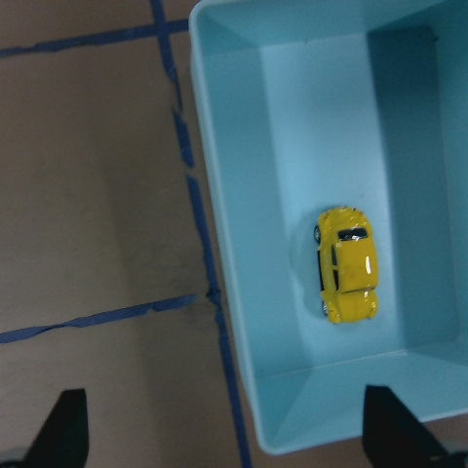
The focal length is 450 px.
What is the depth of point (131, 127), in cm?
39.0
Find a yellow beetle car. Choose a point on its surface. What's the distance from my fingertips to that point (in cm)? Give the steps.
Where the fingertips would meet: pixel (223, 400), depth ≈ 16.0 cm
Yellow beetle car: pixel (344, 233), depth ≈ 38.5 cm
Forward = object depth − fingertip depth = 38.5 − 16.0 = 22.5 cm
Right of the fingertips ≈ 11.9 cm
Down from the fingertips ≈ -5.8 cm
Total distance = √(forward² + right² + down²) = √(22.5² + 11.9² + (-5.8)²) = 26.1 cm
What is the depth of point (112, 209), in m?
0.399
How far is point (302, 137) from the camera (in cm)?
40.3
